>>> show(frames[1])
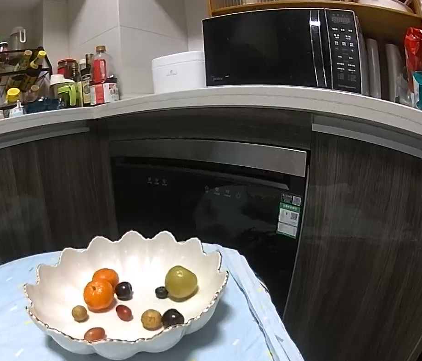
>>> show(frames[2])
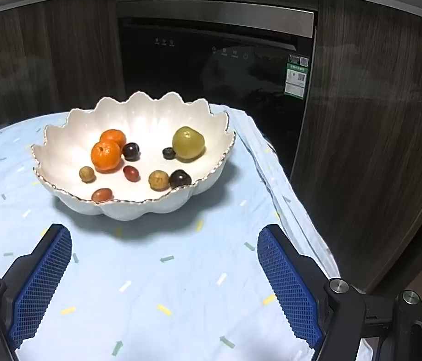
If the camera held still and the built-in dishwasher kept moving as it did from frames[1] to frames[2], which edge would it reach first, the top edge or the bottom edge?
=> the top edge
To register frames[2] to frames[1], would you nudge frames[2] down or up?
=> down
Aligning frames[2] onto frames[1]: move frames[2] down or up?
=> down
